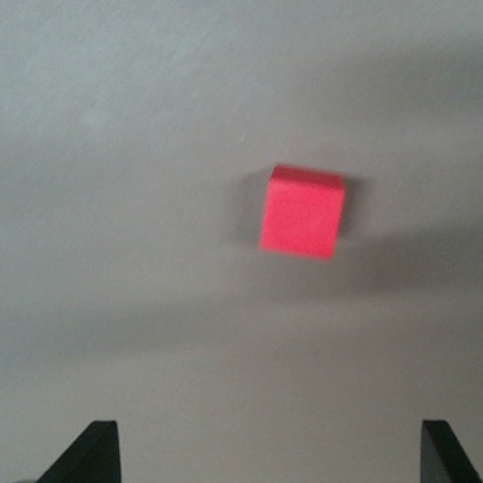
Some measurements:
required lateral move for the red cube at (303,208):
right
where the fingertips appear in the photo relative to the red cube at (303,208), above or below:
below
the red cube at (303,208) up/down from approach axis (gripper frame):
0.079 m up
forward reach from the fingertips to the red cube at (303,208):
0.084 m
